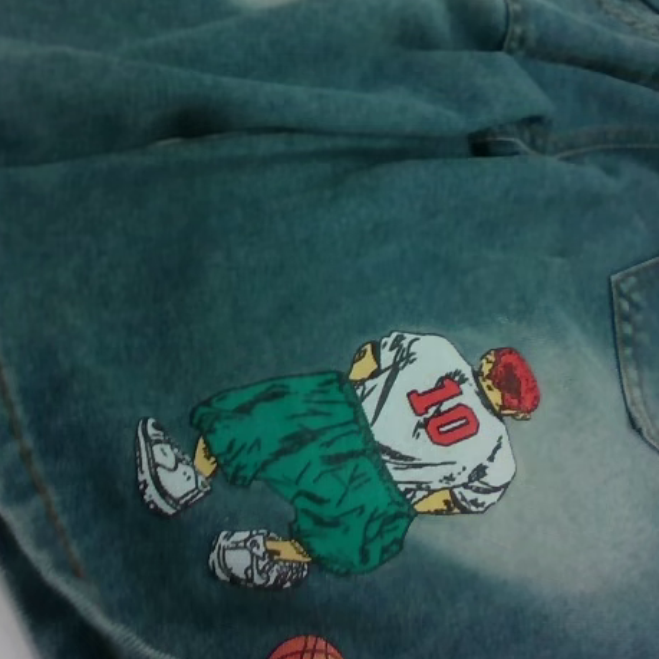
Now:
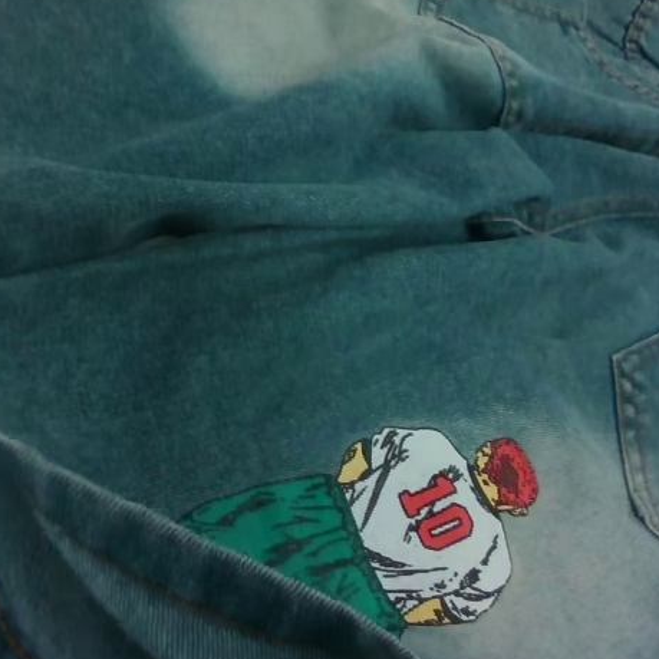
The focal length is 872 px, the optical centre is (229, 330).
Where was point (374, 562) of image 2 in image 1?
[384, 454]
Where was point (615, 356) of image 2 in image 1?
[613, 277]
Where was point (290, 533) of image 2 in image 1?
[305, 424]
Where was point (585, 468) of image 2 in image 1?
[584, 380]
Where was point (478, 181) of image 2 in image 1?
[484, 97]
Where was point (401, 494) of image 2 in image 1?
[409, 393]
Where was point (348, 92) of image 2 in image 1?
[357, 5]
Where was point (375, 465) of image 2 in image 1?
[384, 366]
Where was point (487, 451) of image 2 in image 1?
[491, 359]
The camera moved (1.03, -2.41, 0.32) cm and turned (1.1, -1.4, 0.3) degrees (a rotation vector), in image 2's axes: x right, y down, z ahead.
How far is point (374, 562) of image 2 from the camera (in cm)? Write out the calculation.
Same point in image 1: (384, 454)
Lens distortion: small
Corrected for the turn = (384, 454) rotated by (-1.1, 1.4, -0.3) degrees = (407, 471)
Disparity in y = 471 - 562 = -91 px
Pixels from centre = 471 - 330 = 141 px
Depth = (focal length * move down - pixels from centre * move ahead) / disparity = (872 * (-2.41) - 141 * 0.32) / (-91) = (-2101.52 - 45.12) / (-91) = -2146.64 / (-91) = 23.6 cm
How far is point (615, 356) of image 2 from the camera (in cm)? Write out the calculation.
Same point in image 1: (613, 277)
Lens distortion: small
Corrected for the turn = (613, 277) rotated by (-1.1, 1.4, -0.3) degrees = (638, 291)
Disparity in y = 291 - 356 = -65 px
Pixels from centre = 291 - 330 = -39 px
Depth = (focal length * move down - pixels from centre * move ahead) / disparity = (872 * (-2.41) - (-39) * 0.32) / (-65) = (-2101.52 - (-12.48)) / (-65) = -2089.04 / (-65) = 32.1 cm
